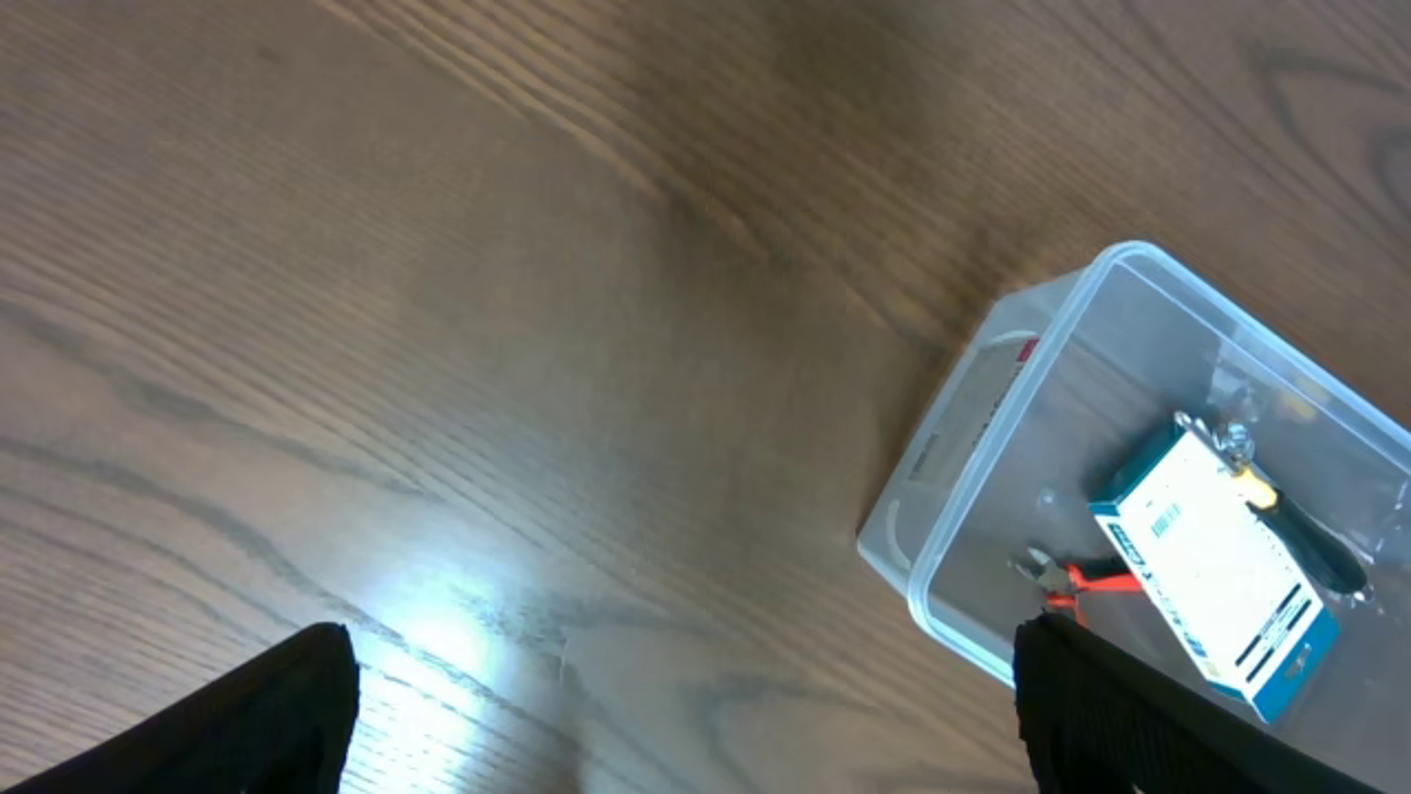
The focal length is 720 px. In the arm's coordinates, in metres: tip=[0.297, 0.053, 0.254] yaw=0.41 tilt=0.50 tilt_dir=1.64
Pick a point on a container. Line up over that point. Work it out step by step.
Container: pixel (1149, 349)
Going straight down, the gripper lands at: (612, 471)
Error right in the image ≈ 0.296 m
Error up in the image ≈ 0.067 m
Image right, in the arm's axes = (cos(yaw), sin(yaw)) = (cos(0.41), sin(0.41)) = (0.917, 0.399)
Image up, in the arm's axes = (-sin(yaw), cos(yaw)) = (-0.399, 0.917)
Move = error right * image right + error up * image up = 0.296 * (0.917, 0.399) + 0.067 * (-0.399, 0.917) = (0.245, 0.180) m
New position = tip + move = (0.297, 0.053) + (0.245, 0.180) = (0.542, 0.233) m
Length of the move = sqrt(0.245^2 + 0.180^2) = 0.304 m
Lined up to begin with (within 0.02 m)? 0.304 >= 0.02, so no
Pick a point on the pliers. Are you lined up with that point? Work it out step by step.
Pliers: pixel (1081, 576)
Going straight down, the gripper lands at: (612, 471)
Error right in the image ≈ 0.258 m
Error up in the image ≈ -0.060 m
Image right, in the arm's axes = (cos(yaw), sin(yaw)) = (cos(0.41), sin(0.41)) = (0.917, 0.399)
Image up, in the arm's axes = (-sin(yaw), cos(yaw)) = (-0.399, 0.917)
Move = error right * image right + error up * image up = 0.258 * (0.917, 0.399) + (-0.060) * (-0.399, 0.917) = (0.261, 0.048) m
New position = tip + move = (0.297, 0.053) + (0.261, 0.048) = (0.558, 0.101) m
Length of the move = sqrt(0.261^2 + 0.048^2) = 0.265 m
Lined up (within 0.02 m)? 0.265 >= 0.02, so no
